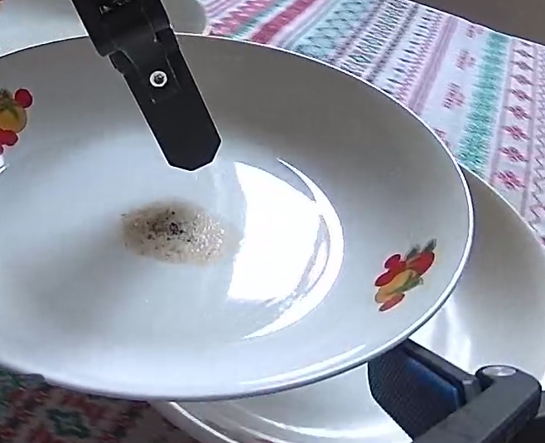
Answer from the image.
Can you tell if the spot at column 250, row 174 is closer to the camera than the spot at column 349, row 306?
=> no
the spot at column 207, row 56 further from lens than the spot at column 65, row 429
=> yes
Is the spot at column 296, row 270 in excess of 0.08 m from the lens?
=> yes
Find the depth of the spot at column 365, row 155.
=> 0.188 m
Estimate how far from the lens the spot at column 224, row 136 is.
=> 0.202 m
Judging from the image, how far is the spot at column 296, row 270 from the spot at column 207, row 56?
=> 0.090 m
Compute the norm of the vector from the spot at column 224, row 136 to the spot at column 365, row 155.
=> 0.047 m
